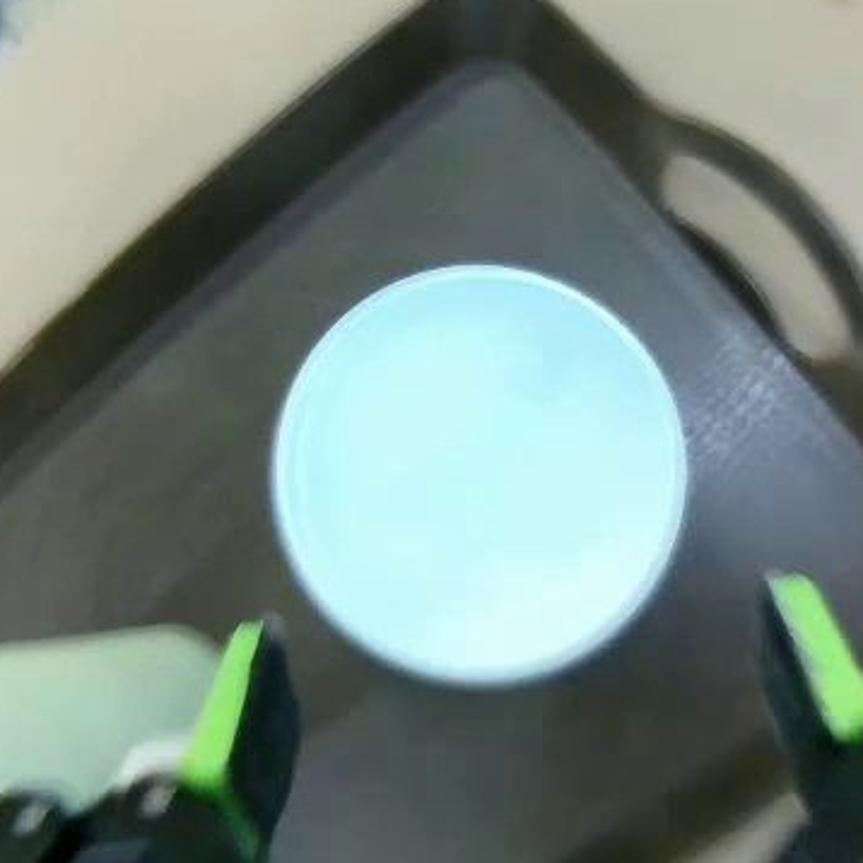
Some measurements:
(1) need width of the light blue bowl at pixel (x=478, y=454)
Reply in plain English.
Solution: The light blue bowl at pixel (x=478, y=454) is approximately 4.5in in width.
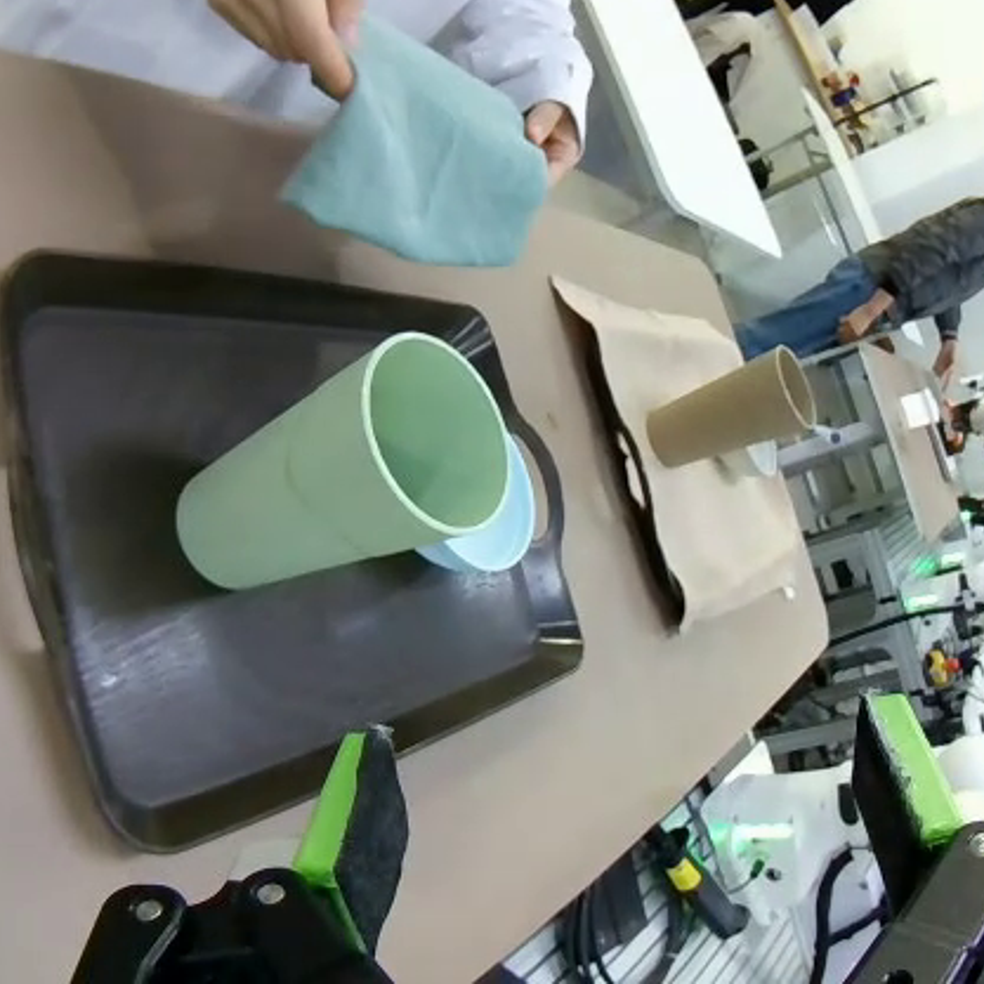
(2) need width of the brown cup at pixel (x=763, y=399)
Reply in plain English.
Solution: The brown cup at pixel (x=763, y=399) is approximately 2.8in in width.
